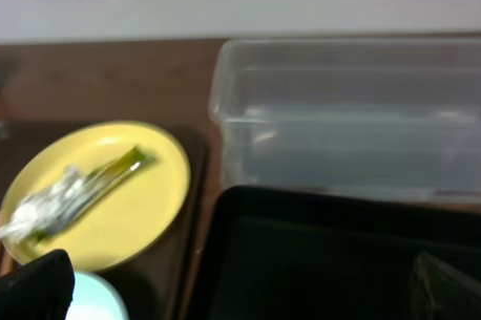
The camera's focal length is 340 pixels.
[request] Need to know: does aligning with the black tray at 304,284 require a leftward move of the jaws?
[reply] No.
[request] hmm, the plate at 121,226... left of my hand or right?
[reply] left
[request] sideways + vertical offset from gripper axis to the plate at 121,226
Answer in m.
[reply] Go 0.113 metres to the left and 0.128 metres down.
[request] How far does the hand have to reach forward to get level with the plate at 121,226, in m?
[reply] Approximately 0.201 metres.
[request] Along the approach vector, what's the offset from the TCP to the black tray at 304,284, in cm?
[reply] I'd say 14.5 centimetres.
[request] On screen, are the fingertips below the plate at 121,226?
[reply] Yes.
